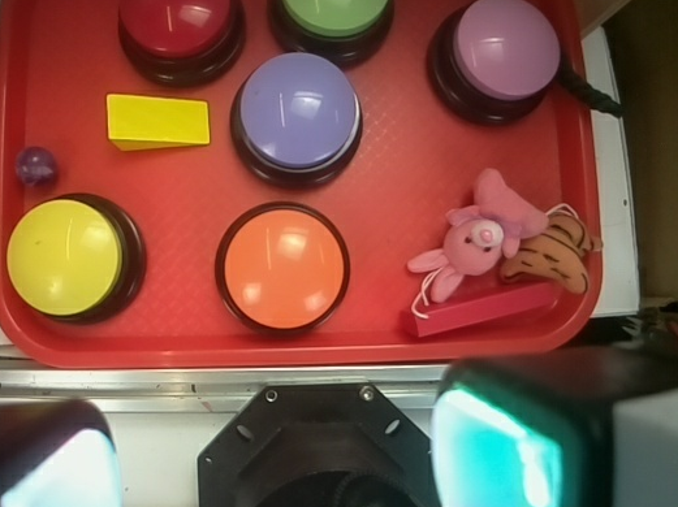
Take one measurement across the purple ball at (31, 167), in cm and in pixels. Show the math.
Physical size ≈ 2.6 cm
Opposite edges: (16, 167), (56, 167)
Apparent size = 56 − 16 = 40 px
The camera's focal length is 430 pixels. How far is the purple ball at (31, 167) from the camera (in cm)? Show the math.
Distance = focal length × physical size ÷ apparent size = 430 × 2.6 ÷ 40 = 27.9 cm
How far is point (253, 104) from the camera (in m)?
0.258
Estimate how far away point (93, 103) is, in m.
0.288
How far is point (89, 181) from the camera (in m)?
0.284
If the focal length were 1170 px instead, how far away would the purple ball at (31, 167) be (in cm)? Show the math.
Distance = focal length × physical size ÷ apparent size = 1170 × 2.6 ÷ 40 = 76.0 cm
